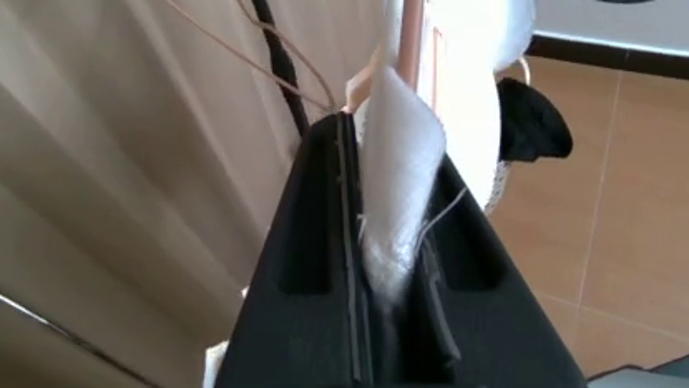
Question: Work out how far the surface at <648, 281> is from the camera's viewpoint.
Answer: approx. 133 cm

Question: Tell me the distance from the camera to the surface at <19, 98>.
Answer: approx. 68 cm

Question: I want to know how far the surface at <14, 276> is from the camera.
Answer: approx. 74 cm

Question: What depth does the camera see the surface at <578, 261> at?
Answer: approx. 139 cm

Question: Tell me how far into the scene the surface at <596, 256> sits, measured from the camera.
Answer: approx. 139 cm

Question: I'm checking: the surface at <673, 166> further than 93 cm from the camera? True or false?
Answer: true

Question: Is it more than 100 cm from the camera to the surface at <608, 143>? True or false?
Answer: true

